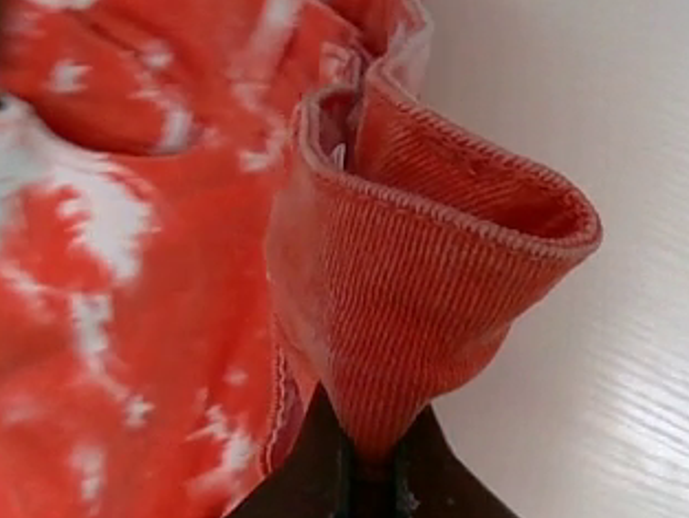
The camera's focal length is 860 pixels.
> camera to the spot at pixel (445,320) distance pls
119 mm
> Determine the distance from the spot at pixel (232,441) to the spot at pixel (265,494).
258 mm
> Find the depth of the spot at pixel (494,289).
117 mm
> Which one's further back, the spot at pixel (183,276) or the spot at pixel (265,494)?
the spot at pixel (183,276)
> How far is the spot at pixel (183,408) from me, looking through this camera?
348 mm
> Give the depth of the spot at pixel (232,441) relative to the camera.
346 mm
